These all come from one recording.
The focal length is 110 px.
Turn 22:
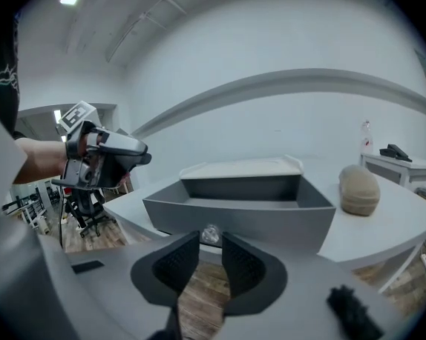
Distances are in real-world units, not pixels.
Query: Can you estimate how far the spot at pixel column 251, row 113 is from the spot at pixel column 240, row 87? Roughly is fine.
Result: Estimated: 28cm.
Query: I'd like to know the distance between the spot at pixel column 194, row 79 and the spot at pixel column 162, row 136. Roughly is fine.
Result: Looks like 95cm.
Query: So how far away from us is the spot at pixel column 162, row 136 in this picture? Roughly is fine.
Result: Maybe 159cm.
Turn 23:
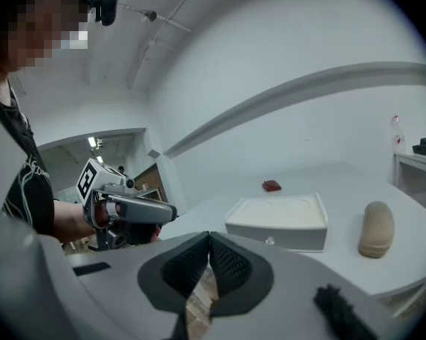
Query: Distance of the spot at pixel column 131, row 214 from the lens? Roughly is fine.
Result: About 12cm.
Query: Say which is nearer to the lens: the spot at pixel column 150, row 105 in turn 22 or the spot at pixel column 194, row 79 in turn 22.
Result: The nearer one is the spot at pixel column 194, row 79 in turn 22.
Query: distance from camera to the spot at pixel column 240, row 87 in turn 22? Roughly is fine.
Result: Around 95cm.
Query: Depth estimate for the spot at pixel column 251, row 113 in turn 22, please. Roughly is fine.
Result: I'd say 99cm.
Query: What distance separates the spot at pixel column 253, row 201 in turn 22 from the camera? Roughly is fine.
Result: The camera is 21cm from the spot at pixel column 253, row 201 in turn 22.
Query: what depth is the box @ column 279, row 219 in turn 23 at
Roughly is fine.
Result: Depth: 22cm.
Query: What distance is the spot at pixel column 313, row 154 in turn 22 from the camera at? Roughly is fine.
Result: That's 82cm.
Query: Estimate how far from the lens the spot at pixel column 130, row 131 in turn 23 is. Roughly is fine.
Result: The camera is 199cm from the spot at pixel column 130, row 131 in turn 23.
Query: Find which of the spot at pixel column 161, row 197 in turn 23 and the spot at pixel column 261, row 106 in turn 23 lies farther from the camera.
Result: The more distant is the spot at pixel column 161, row 197 in turn 23.
